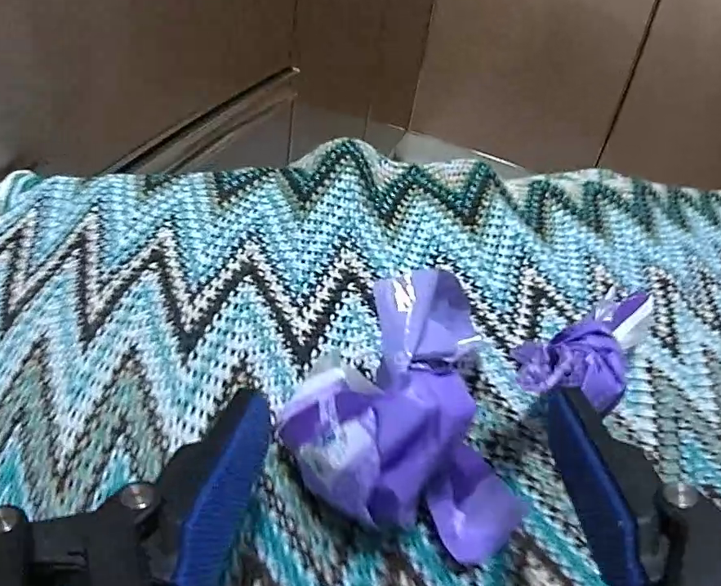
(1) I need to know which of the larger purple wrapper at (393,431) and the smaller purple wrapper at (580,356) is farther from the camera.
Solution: The smaller purple wrapper, it's more distant.
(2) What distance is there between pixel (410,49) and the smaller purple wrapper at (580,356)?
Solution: It comes to 89.5 centimeters.
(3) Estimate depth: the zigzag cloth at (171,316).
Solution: About 18.1 centimeters from the camera.
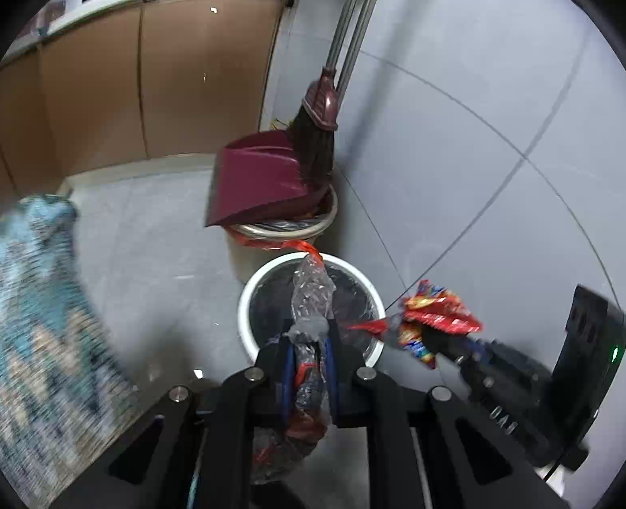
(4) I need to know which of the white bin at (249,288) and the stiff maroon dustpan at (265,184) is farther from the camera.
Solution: The stiff maroon dustpan, it's more distant.
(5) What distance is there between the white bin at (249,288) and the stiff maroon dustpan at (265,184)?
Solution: It comes to 22.1 centimeters.
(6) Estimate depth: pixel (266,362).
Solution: About 8.6 centimeters from the camera.
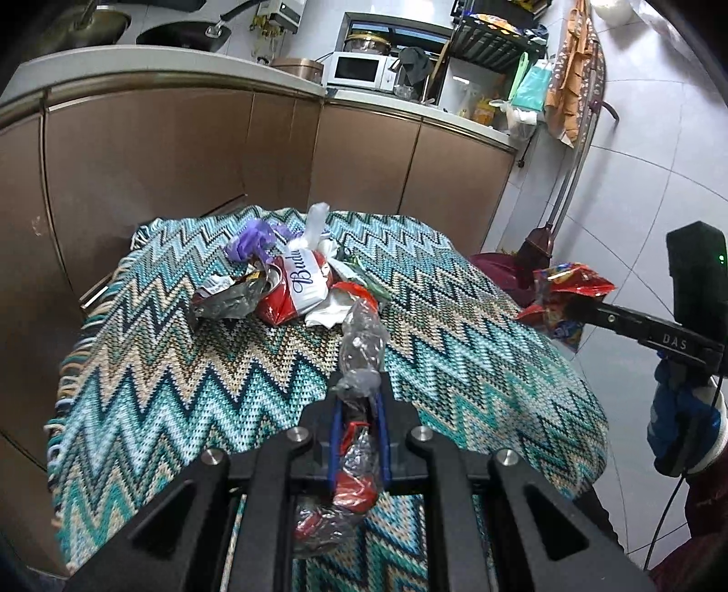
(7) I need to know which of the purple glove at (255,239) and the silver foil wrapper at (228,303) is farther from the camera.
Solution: The purple glove, it's more distant.
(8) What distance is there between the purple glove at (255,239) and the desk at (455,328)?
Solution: It comes to 27.9 centimeters.
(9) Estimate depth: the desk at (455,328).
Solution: About 33.4 centimeters from the camera.
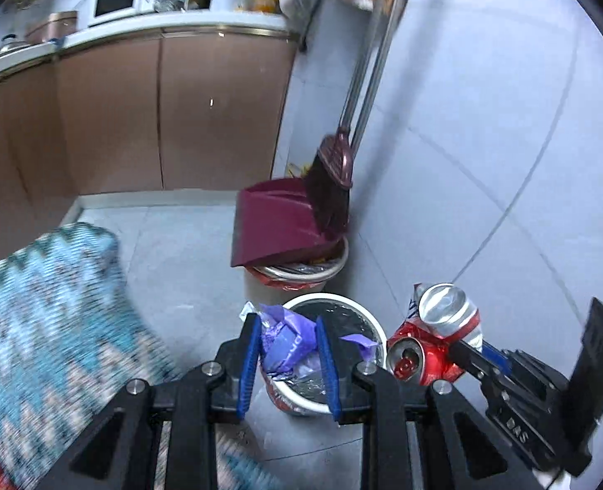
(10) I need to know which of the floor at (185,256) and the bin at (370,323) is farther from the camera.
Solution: The floor, it's more distant.
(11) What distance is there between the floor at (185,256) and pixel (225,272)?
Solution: It comes to 15.9 centimeters.
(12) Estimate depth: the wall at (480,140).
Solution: About 28.9 centimeters from the camera.
